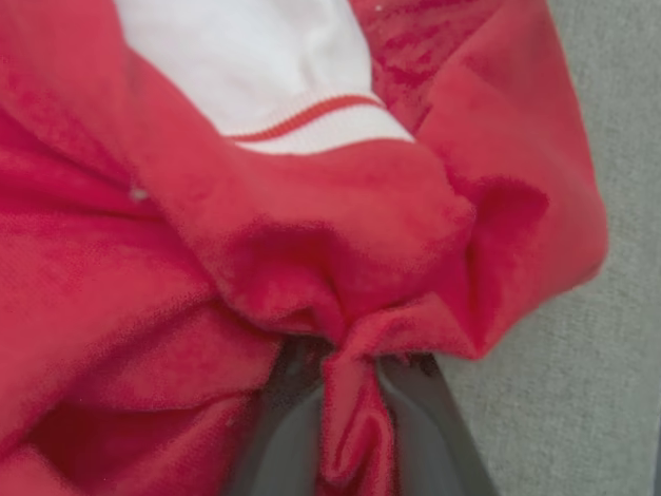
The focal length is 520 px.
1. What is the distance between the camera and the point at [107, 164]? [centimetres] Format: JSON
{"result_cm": 9.3}
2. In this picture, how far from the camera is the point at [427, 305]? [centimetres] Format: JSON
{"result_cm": 9.4}
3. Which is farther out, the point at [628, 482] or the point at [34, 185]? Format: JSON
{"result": "point at [628, 482]"}
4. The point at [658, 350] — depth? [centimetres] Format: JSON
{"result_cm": 13.5}
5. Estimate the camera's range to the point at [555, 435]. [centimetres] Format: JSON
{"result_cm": 12.1}
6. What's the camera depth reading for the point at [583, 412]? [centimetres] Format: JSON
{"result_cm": 12.5}
